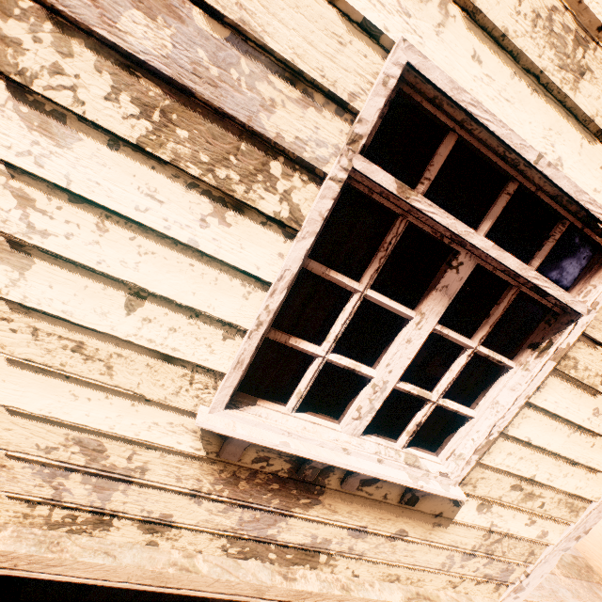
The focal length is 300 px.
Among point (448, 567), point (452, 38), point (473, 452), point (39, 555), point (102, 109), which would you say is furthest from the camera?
point (448, 567)

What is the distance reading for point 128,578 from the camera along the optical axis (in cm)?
139

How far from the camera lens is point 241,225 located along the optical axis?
1053 mm

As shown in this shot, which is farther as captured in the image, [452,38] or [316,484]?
[316,484]

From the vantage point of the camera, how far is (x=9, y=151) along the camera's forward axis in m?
0.87

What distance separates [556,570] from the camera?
294 cm

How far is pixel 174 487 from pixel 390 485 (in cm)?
110

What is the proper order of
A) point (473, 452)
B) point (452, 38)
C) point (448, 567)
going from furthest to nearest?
point (448, 567), point (473, 452), point (452, 38)

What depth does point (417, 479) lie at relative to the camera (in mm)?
1537

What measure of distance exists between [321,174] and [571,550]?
4.98 m

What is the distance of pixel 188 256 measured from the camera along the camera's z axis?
1.06 meters

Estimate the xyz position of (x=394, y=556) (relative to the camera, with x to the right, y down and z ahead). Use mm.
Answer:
(570, 1555, 1833)

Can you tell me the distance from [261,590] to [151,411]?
118 cm

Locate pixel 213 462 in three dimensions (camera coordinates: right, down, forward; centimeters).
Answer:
(-40, 74, 139)

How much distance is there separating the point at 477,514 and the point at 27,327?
2.49m

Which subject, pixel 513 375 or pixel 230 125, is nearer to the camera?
pixel 230 125

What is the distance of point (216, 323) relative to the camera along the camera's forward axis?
1164 mm

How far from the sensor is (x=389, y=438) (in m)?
1.65

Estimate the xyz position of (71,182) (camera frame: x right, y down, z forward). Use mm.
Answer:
(-702, -363, 919)

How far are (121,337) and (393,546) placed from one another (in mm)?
1941

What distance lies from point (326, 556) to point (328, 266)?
5.53 feet

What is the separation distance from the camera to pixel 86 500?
1.33m

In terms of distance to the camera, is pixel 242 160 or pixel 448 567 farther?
pixel 448 567
